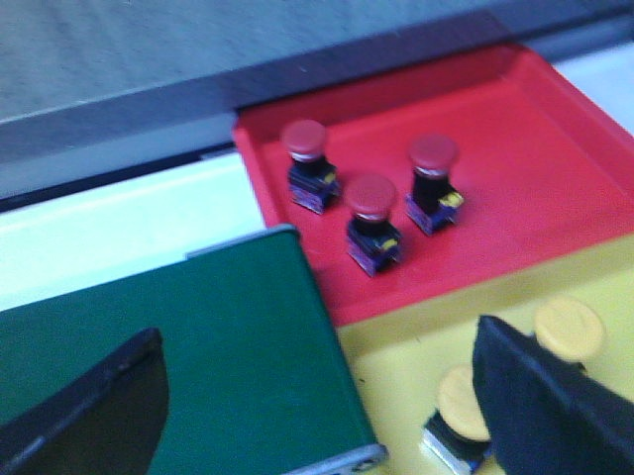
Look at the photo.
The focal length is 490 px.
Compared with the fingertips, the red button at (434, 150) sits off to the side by 8.6 cm to the right.
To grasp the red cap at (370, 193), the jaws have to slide right.
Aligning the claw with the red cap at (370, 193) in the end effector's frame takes 3.6 cm to the right and 2.9 cm down.
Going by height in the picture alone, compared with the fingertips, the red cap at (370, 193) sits higher.
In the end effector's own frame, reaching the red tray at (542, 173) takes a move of 20.3 cm to the right, 4.2 cm down and 34.2 cm forward.
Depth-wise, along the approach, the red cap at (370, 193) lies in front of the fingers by 23.4 cm.
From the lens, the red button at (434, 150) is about 36.8 cm away.
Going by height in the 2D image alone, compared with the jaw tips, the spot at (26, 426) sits lower.
